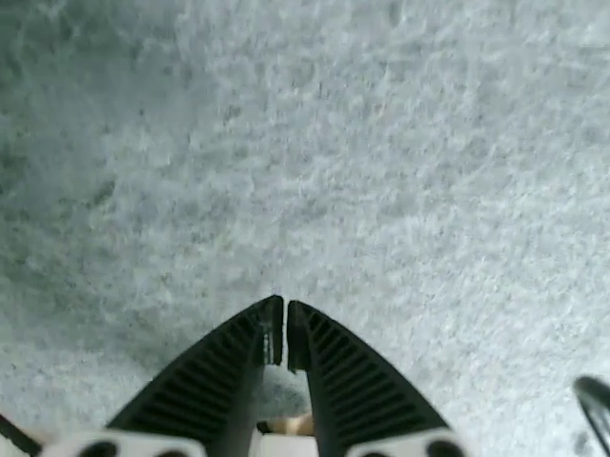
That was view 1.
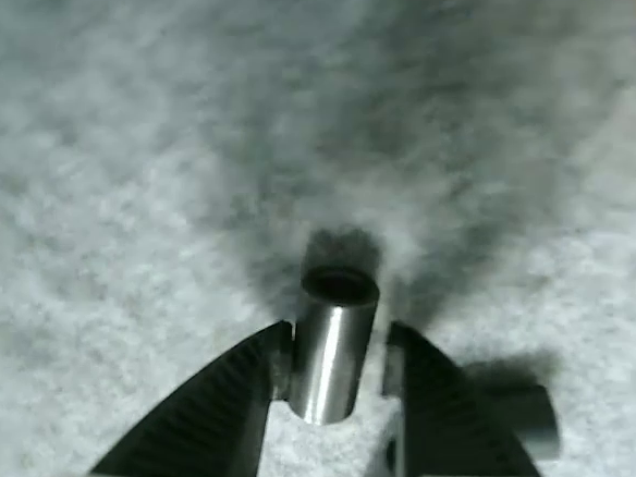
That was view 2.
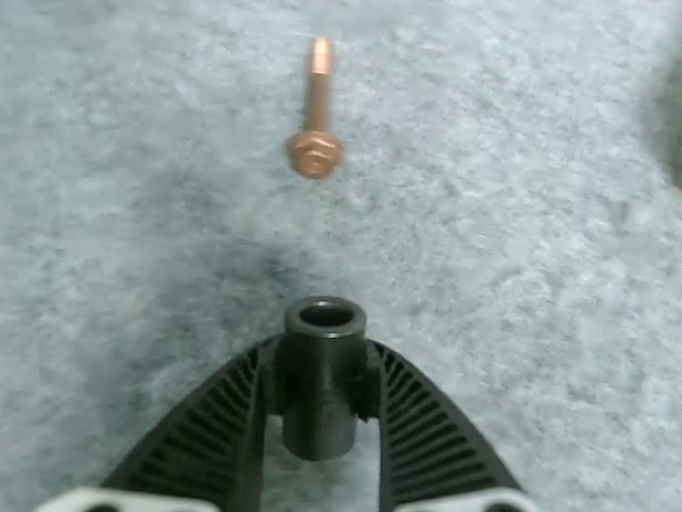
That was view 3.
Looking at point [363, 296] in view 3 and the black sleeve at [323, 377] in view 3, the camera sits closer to the black sleeve at [323, 377] in view 3.
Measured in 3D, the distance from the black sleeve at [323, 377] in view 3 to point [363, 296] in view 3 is 7.0 cm.
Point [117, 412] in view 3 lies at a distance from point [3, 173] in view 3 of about 9.8 cm.
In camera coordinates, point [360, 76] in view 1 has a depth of 18.6 cm.
